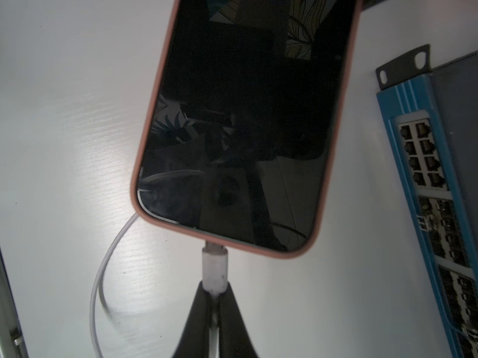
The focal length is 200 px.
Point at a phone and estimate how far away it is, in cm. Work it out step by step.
Pixel: (232, 167)
Edges: (152, 96), (336, 132)
Apparent span = sqrt((336 - 152)^2 + (132 - 96)^2) = 187 px
Real span: about 7.1 cm
Depth = focal length * real span / apparent span = 200 * 7.1 / 187 = 7.6 cm
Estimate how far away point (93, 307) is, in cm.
19.1
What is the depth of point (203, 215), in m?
0.073
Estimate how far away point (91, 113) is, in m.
0.183
